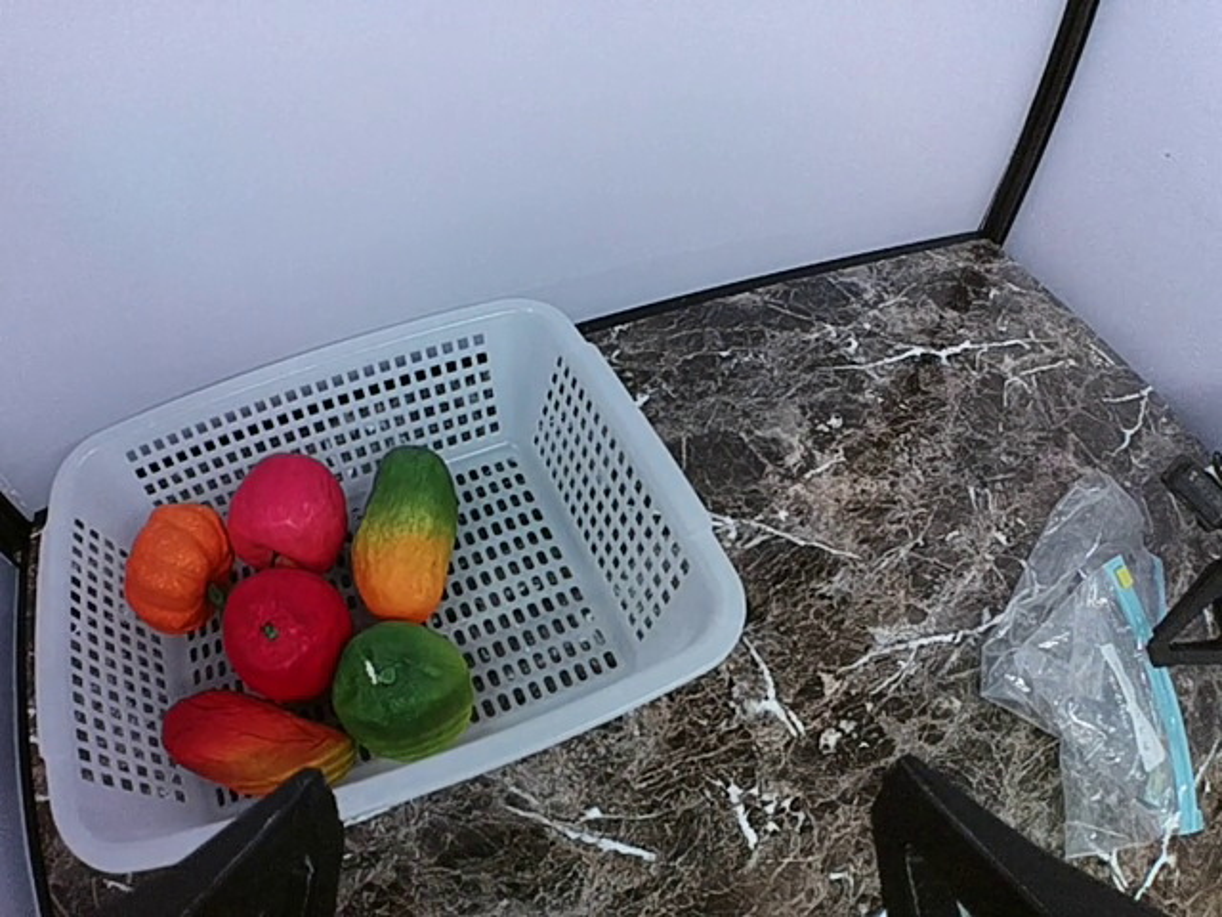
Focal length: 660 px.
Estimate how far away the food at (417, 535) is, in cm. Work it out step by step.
Physical size ≈ 5.5 cm
Endpoints: (361, 523), (453, 543)
Size in the image = √((453 − 361)² + (543 − 523)²) = 94 px
Distance = focal length × physical size ÷ size in the image = 660 × 5.5 ÷ 94 = 38.6 cm
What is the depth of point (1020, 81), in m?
0.58
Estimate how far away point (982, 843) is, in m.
0.06
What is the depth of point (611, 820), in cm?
31.7
